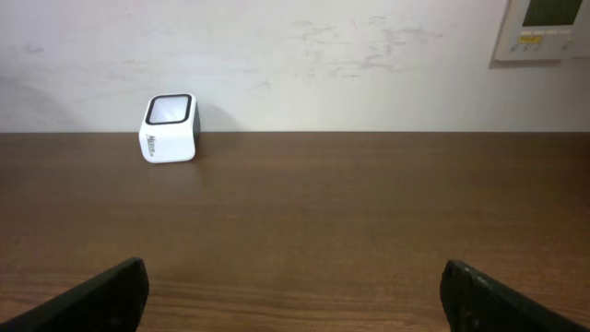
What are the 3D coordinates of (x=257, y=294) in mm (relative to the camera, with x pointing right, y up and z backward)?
(-33, -125, -287)

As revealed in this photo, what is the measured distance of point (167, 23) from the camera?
545mm

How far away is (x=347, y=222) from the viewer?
37.8 centimetres

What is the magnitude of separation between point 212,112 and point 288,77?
17.7 cm

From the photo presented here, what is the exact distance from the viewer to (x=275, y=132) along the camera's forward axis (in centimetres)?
63.7

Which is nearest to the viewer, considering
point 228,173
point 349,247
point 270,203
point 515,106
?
point 349,247

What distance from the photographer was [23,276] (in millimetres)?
314

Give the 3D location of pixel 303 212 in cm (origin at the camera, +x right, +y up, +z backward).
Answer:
(1.5, -6.3, -39.7)

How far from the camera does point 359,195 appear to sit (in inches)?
16.85

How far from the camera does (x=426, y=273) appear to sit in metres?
0.31

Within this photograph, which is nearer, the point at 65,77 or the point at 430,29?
the point at 430,29

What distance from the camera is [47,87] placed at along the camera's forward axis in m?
0.62

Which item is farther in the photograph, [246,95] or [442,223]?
[246,95]

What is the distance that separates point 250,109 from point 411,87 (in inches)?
12.70

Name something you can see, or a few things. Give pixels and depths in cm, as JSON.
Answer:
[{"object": "panel", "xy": [550, 26], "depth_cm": 50.2}]

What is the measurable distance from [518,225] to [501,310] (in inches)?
14.85

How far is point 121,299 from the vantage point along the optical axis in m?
0.08

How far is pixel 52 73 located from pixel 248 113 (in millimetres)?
407
